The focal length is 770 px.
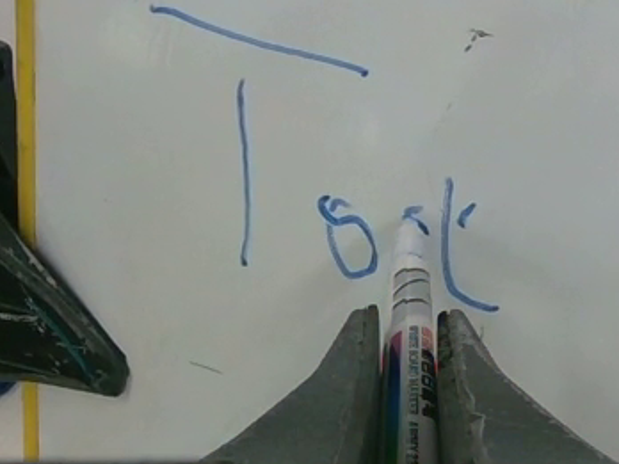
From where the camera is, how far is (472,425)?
8.7 cm

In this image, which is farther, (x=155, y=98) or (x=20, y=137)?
(x=20, y=137)

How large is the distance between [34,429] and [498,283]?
0.614 ft

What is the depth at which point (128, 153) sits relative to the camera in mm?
246

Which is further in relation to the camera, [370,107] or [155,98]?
[155,98]

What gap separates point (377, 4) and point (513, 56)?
0.038 m

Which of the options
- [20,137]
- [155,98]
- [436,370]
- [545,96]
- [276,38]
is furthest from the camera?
[20,137]

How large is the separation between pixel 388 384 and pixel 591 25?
0.112 meters

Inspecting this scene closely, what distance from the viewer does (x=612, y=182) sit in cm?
19.2

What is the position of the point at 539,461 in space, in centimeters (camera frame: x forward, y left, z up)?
(7.5, -2.3, -2.3)

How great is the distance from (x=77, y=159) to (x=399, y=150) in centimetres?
10.6

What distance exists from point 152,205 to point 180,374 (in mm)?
60

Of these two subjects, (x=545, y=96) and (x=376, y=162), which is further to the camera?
(x=376, y=162)

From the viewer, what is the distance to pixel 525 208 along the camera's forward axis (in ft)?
0.669

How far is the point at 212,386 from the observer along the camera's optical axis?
0.265 meters

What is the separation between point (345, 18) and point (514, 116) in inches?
2.05

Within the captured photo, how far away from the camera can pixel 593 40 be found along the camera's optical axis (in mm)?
183

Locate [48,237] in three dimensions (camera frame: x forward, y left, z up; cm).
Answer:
(26.9, 8.5, -0.2)

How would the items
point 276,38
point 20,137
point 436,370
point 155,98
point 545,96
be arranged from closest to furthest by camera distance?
point 436,370, point 545,96, point 276,38, point 155,98, point 20,137

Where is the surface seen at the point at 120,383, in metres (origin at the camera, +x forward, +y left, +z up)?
(0.273, 0.063, -0.052)

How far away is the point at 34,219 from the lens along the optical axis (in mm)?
269

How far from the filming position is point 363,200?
222 millimetres

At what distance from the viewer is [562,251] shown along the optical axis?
20.4 centimetres
